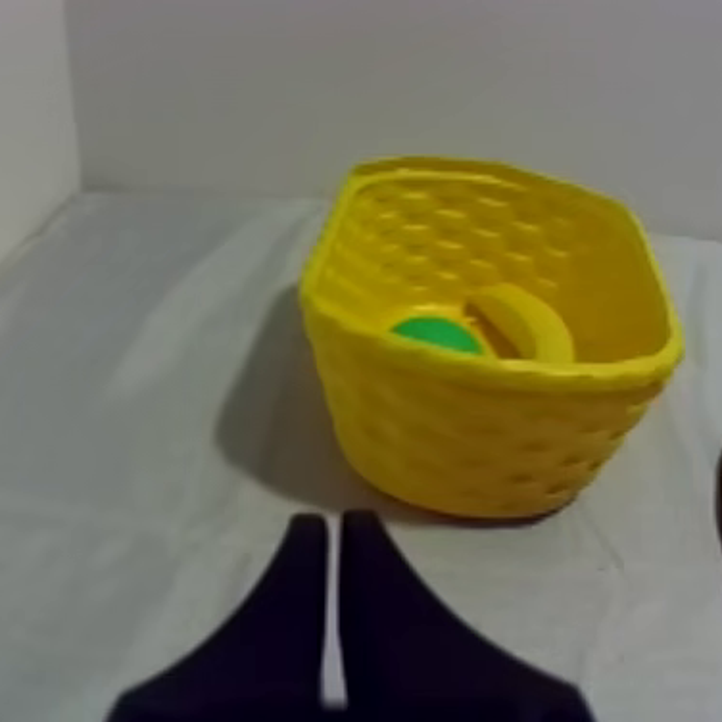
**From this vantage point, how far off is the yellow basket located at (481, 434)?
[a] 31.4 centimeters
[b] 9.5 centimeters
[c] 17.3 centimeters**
[a] 31.4 centimeters

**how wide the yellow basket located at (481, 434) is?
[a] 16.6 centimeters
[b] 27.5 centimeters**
[a] 16.6 centimeters

